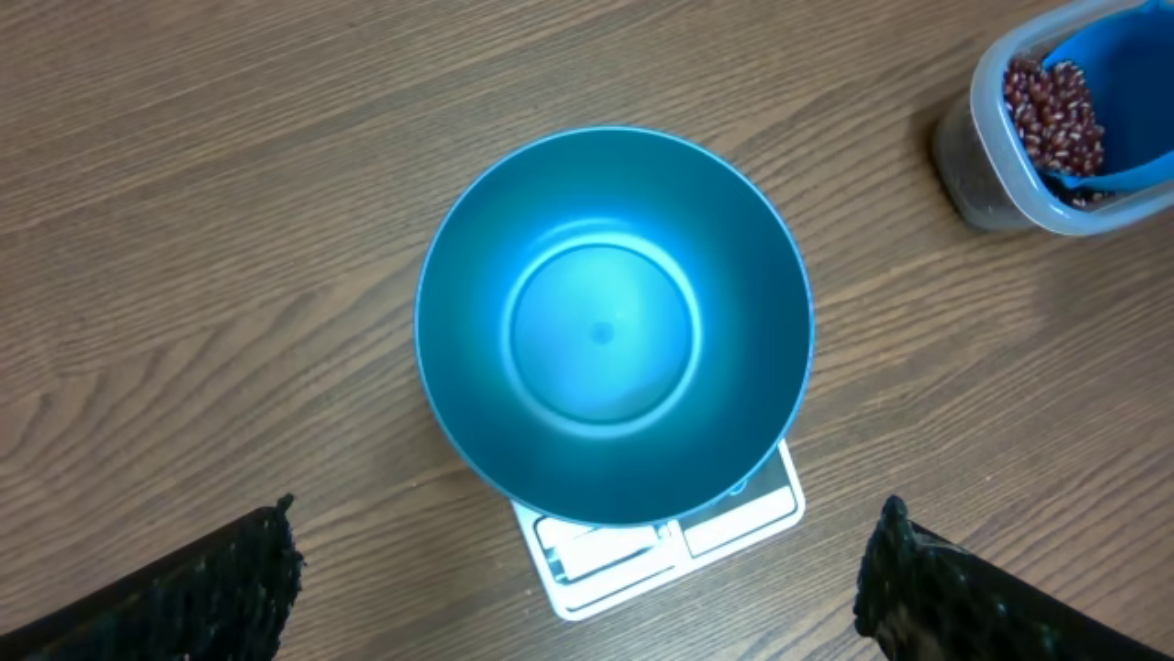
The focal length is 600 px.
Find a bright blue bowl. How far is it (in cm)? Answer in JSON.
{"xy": [615, 322], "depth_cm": 31.1}
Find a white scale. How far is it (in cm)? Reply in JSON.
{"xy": [753, 515], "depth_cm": 33.2}
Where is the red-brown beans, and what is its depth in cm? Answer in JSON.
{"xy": [1052, 112], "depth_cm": 31.7}
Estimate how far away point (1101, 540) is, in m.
0.369
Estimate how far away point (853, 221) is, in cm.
36.9
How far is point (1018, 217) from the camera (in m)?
0.334
